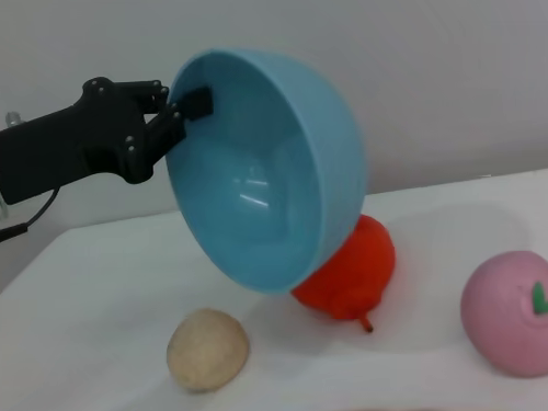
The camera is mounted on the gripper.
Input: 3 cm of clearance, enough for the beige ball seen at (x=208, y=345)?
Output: nope
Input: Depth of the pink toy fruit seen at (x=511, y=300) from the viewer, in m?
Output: Somewhere near 0.356 m.
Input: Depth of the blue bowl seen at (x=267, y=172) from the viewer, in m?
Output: It's about 0.471 m away.
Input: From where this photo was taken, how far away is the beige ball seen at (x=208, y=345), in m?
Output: 0.475 m.
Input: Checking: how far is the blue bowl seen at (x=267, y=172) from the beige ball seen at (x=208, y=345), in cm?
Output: Around 13.1 cm.
